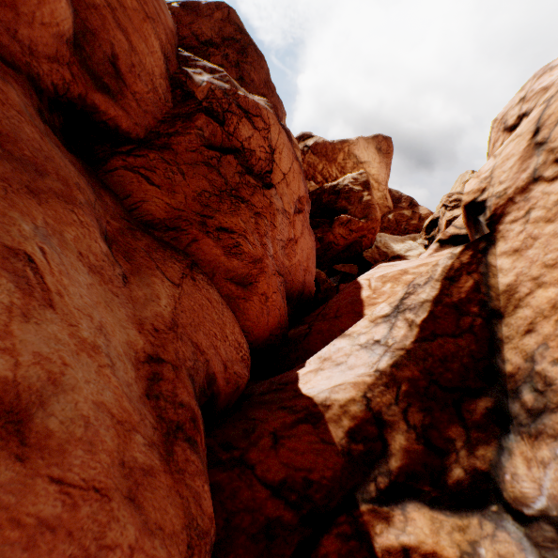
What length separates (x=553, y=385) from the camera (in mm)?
6404

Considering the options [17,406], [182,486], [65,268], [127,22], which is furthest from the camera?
[127,22]

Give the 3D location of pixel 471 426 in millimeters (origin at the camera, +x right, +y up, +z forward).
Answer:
(4737, -3611, 7396)

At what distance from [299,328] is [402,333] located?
778cm

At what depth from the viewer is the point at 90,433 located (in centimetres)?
397

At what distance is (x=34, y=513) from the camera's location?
304 cm

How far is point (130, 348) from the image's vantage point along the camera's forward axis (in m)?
5.76

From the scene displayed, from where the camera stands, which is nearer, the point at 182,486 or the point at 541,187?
the point at 182,486

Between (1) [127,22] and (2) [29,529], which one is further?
(1) [127,22]

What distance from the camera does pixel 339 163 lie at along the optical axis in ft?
164

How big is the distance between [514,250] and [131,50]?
1651 cm

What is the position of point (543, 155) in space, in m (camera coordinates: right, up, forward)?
(7.33, 3.43, 8.11)

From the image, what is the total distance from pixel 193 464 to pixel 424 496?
5283 mm

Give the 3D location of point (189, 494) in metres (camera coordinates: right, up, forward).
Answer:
(-1.43, -3.44, 4.91)

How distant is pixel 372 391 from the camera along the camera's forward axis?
808 centimetres

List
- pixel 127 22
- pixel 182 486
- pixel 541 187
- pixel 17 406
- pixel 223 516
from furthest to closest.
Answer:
1. pixel 127 22
2. pixel 541 187
3. pixel 223 516
4. pixel 182 486
5. pixel 17 406

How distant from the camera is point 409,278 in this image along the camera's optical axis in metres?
14.3

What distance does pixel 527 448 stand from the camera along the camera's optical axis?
6669mm

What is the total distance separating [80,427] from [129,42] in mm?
15613

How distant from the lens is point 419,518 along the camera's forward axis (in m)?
6.62

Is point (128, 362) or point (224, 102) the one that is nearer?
point (128, 362)

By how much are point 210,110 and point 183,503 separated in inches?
688

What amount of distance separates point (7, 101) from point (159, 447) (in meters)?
8.35
